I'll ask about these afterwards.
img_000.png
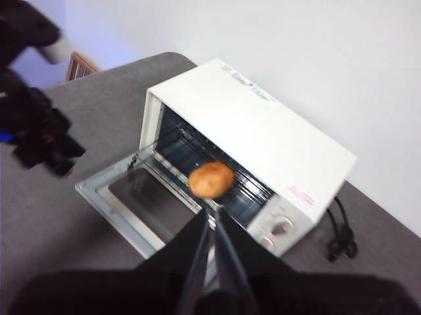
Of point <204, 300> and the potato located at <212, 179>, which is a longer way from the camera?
potato located at <212, 179>

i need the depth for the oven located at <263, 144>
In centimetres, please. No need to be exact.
50

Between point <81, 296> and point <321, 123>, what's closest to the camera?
point <81, 296>

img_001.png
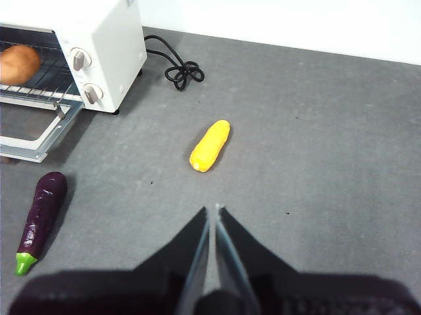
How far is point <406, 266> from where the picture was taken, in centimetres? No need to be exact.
46

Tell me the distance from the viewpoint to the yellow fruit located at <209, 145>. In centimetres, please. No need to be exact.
55

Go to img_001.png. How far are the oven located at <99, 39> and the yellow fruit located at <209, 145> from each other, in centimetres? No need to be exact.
26

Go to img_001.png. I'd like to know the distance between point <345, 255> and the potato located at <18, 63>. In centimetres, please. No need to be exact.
65

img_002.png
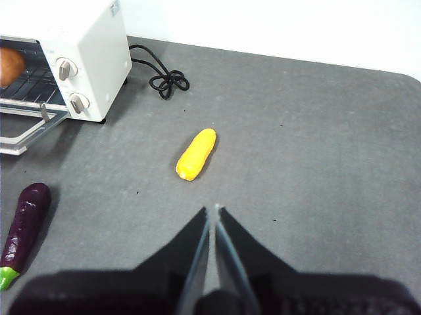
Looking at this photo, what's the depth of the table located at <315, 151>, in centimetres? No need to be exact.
62

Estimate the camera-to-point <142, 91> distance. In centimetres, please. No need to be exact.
71

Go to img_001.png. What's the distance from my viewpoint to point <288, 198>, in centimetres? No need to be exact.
53

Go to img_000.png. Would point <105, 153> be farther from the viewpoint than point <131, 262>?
Yep.

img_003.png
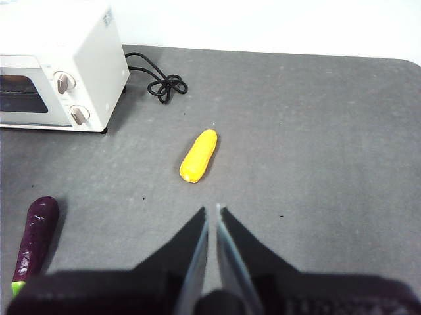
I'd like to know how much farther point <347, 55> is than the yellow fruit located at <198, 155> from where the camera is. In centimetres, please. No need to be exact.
28

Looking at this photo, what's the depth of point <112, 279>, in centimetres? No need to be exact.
5

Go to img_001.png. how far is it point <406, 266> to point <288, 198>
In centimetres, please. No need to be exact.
21

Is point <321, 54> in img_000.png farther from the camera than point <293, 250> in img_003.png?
Yep.

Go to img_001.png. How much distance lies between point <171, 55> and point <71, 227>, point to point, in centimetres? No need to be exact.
50

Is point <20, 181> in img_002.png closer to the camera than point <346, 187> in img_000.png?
Yep.

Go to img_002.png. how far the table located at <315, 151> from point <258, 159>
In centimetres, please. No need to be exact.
13

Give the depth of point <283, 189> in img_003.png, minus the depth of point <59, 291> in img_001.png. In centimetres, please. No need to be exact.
50

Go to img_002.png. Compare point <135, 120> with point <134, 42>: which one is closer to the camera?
point <135, 120>

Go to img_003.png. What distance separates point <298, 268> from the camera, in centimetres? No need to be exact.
45

